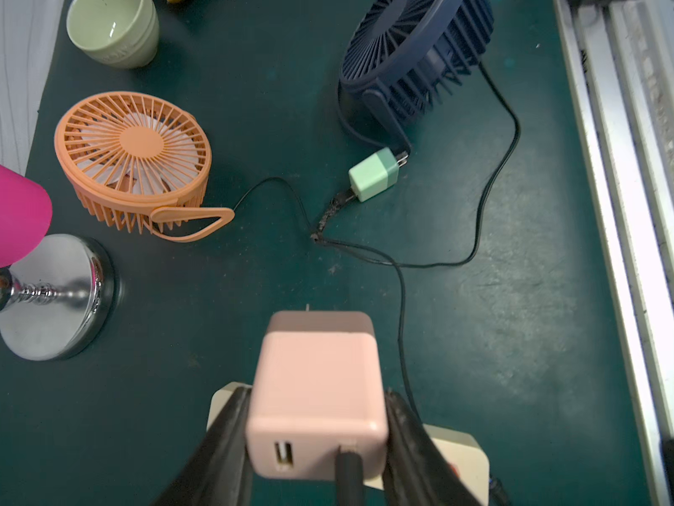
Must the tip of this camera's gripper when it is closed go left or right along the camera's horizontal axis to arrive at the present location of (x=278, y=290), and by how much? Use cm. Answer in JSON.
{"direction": "left", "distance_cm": 5.9}

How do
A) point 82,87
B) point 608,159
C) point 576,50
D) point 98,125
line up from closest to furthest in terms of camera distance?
point 98,125 → point 608,159 → point 576,50 → point 82,87

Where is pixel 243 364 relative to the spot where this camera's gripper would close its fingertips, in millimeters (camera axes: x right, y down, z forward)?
(-95, 63, 205)

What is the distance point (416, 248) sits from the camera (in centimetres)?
30.3

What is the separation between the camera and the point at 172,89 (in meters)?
0.375

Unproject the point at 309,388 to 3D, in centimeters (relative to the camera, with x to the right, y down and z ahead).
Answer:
(-0.8, 3.7, 8.3)

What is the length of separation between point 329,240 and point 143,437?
28.4 cm

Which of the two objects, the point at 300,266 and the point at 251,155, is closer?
the point at 300,266

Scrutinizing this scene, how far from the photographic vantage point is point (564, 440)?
26.1 centimetres

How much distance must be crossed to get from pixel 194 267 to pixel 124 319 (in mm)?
104

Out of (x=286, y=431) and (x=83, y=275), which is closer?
(x=286, y=431)

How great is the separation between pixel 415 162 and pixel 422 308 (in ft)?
0.488

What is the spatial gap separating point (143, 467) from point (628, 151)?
1.913 feet

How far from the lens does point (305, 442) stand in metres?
0.077

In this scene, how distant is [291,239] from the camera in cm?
32.0

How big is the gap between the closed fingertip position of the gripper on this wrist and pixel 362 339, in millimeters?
25

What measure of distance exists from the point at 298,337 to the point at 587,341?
0.300 metres

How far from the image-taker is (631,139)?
11.80 inches

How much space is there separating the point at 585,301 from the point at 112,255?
0.522 m

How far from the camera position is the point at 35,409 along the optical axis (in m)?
0.318

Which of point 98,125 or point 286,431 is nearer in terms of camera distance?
point 286,431

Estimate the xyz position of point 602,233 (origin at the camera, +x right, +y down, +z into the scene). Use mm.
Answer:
(253, -18, 288)

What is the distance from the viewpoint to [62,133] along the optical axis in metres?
0.220

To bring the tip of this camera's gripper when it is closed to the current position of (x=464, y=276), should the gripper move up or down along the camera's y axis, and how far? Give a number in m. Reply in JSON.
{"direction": "up", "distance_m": 0.026}

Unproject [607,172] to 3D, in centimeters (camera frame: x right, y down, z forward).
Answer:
(27.1, -7.7, 30.2)

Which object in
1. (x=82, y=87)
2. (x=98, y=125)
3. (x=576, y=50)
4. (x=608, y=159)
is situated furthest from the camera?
(x=82, y=87)

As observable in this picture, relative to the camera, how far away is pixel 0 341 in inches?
13.32
